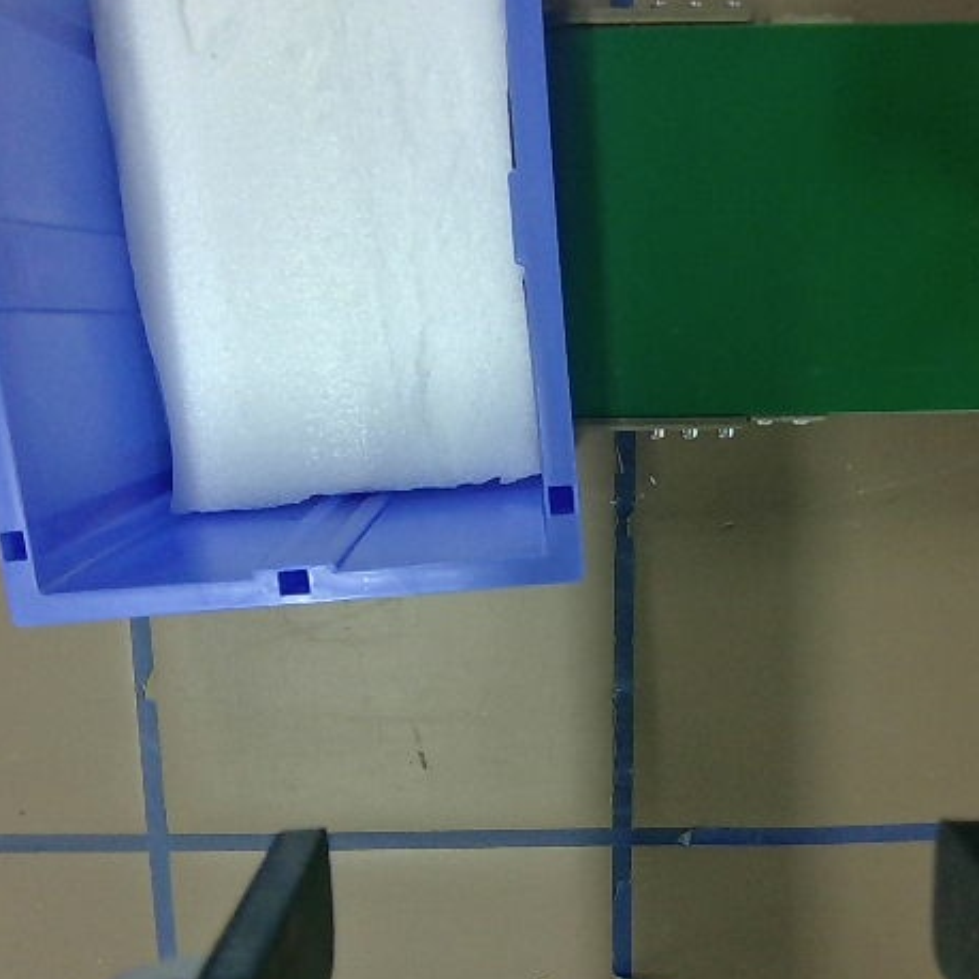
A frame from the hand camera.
The blue plastic bin located at column 94, row 544 lies at roughly 38 cm from the camera.
The in-plane displacement between the gripper axis and the blue plastic bin located at column 94, row 544 amounts to 19 cm to the left and 1 cm up.
